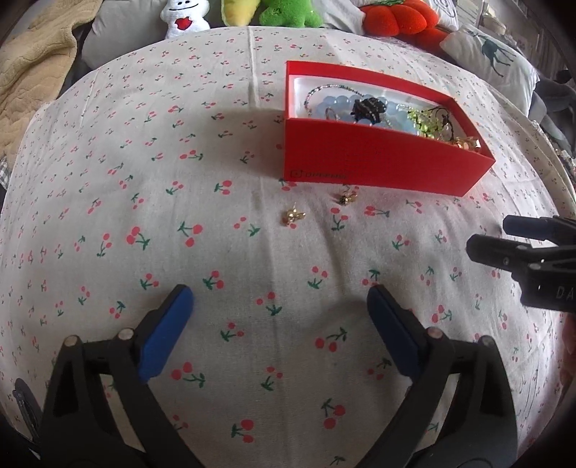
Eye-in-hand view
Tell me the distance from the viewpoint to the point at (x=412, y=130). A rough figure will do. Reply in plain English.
It's 5 inches away.
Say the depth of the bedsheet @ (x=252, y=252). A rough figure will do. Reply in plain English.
It's 5 inches away.
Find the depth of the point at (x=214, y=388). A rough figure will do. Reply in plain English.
The camera is 3 inches from the point at (x=214, y=388).
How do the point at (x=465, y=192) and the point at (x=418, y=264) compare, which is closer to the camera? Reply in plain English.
the point at (x=418, y=264)
